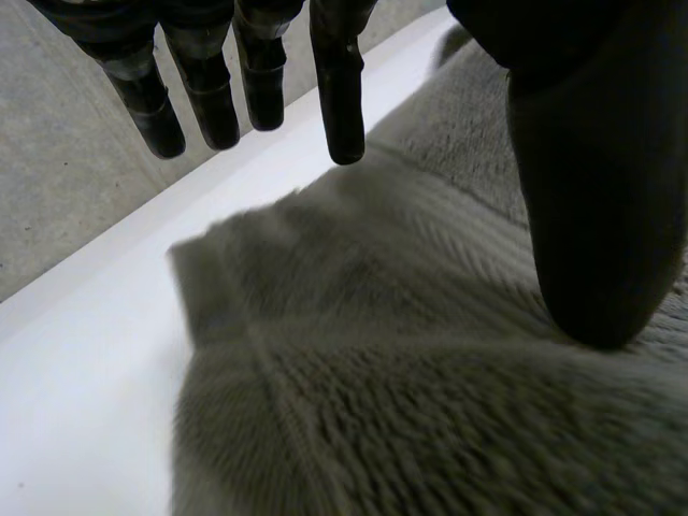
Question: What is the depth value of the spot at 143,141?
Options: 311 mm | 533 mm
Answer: 533 mm

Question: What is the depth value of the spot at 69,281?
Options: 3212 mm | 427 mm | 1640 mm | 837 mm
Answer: 427 mm

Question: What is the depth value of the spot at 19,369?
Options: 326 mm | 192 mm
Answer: 326 mm

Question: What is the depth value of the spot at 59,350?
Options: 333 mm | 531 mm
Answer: 333 mm

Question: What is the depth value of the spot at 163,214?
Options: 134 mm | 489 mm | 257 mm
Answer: 489 mm

